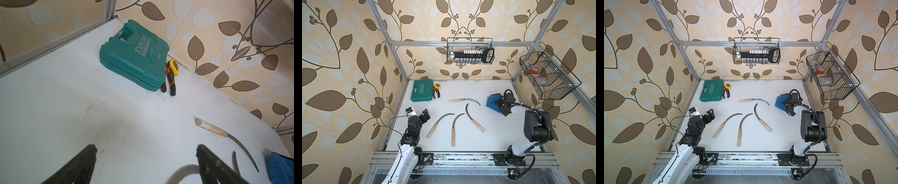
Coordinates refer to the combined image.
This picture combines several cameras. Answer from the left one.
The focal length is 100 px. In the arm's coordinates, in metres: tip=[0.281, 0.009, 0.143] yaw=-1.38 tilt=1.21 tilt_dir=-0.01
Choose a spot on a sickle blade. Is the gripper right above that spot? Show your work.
Sickle blade: pixel (184, 172)
Going straight down, the gripper lands at: (112, 166)
Offset right in the image ≈ 0.166 m
Offset up in the image ≈ -0.006 m
Image right, in the arm's axes = (cos(yaw), sin(yaw)) = (cos(-1.38), sin(-1.38)) = (0.190, -0.982)
Image up, in the arm's axes = (-sin(yaw), cos(yaw)) = (0.982, 0.190)
Move = offset right × image right + offset up × image up = 0.166 × (0.190, -0.982) + (-0.006) × (0.982, 0.190) = (0.026, -0.164) m
New position = tip + move = (0.281, 0.009) + (0.026, -0.164) = (0.307, -0.155) m
Distance to move = √(0.026² + (-0.164)²) = 0.166 m
Lined up (within 0.02 m)? 0.166 ≥ 0.02, so no
